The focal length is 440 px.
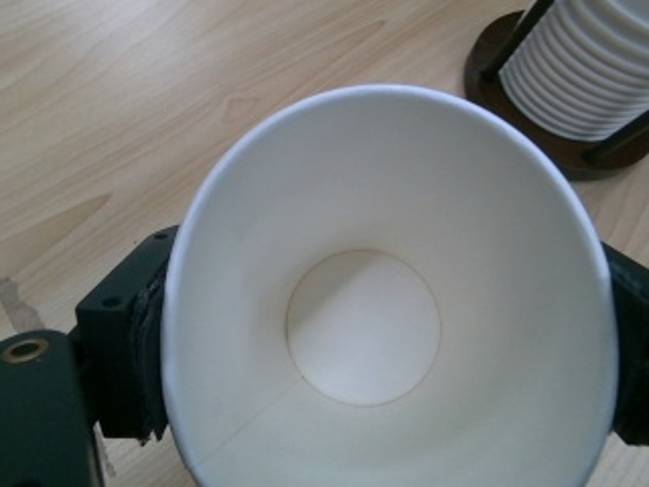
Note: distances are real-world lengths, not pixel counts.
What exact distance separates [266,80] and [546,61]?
13.2 cm

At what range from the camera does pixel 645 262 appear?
0.21 meters

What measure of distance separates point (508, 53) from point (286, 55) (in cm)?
11.0

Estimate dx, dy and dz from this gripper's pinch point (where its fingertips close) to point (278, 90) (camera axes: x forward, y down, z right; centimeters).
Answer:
(10.9, -8.5, -3.2)

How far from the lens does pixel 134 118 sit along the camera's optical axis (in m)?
0.21

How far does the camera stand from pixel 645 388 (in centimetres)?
6.8

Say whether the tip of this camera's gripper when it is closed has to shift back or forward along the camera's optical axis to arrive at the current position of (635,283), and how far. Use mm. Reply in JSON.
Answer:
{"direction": "back", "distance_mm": 42}

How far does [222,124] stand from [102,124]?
0.179ft

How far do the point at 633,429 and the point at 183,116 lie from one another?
203 millimetres

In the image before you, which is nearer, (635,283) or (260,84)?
(635,283)

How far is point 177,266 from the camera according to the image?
2.85 inches

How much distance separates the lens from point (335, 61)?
23.4 cm

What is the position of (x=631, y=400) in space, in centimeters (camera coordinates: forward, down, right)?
(6.9, 2.5, 4.8)

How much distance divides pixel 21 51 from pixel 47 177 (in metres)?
0.07

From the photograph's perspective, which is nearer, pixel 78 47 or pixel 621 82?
pixel 621 82

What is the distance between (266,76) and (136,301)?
0.600 feet

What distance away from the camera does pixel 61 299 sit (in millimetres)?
171

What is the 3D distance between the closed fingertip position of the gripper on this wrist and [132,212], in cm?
12.0

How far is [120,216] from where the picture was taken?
7.37 inches

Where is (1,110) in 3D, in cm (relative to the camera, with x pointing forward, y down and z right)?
(19.8, -6.1, -14.8)

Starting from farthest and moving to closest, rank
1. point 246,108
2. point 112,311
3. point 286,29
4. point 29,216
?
point 286,29 → point 246,108 → point 29,216 → point 112,311

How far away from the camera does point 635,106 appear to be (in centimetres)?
19.5

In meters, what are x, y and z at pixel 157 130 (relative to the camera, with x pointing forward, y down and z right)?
(0.205, -0.053, -0.078)

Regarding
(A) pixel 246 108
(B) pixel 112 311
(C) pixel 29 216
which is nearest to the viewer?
(B) pixel 112 311

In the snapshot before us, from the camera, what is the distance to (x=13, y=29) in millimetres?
215

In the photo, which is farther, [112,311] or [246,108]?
[246,108]

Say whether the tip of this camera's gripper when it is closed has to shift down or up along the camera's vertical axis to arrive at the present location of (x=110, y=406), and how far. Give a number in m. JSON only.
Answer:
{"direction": "down", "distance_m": 0.018}
